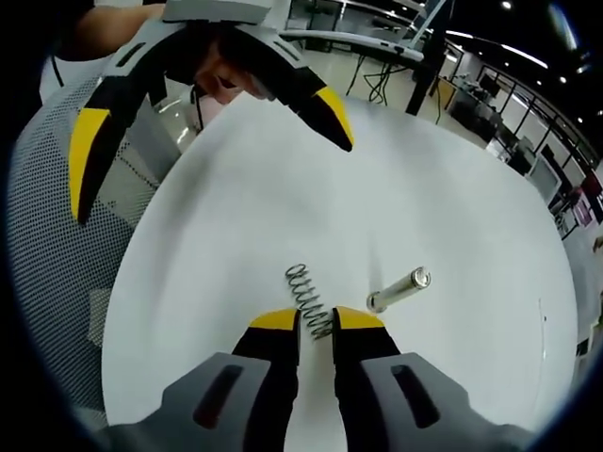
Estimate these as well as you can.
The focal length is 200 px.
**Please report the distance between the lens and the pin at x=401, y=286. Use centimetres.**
9.7 centimetres.

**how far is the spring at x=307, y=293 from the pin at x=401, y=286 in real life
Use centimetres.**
6.3 centimetres.

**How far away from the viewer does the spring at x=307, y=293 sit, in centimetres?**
13.1 centimetres.

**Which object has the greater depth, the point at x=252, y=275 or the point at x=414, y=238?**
The point at x=414, y=238.

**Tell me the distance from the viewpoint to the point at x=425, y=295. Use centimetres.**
13.9 centimetres.

